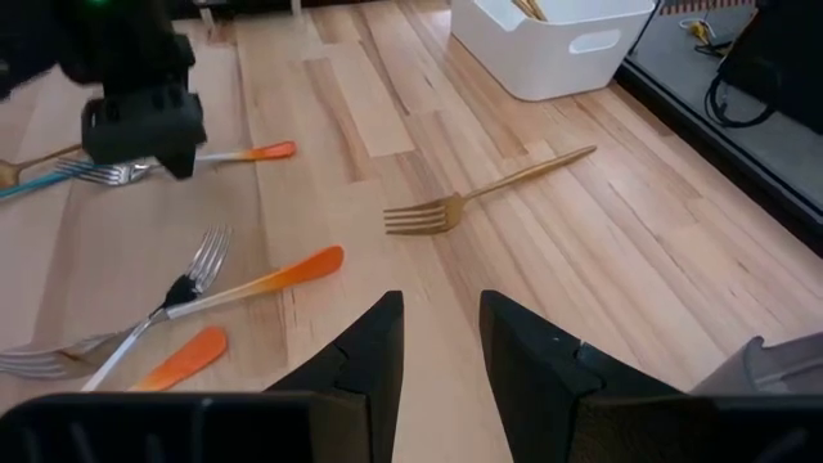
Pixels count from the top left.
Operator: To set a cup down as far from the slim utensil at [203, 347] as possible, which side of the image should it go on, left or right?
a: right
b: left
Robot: a
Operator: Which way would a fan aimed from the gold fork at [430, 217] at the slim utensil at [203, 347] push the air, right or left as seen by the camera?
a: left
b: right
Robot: a
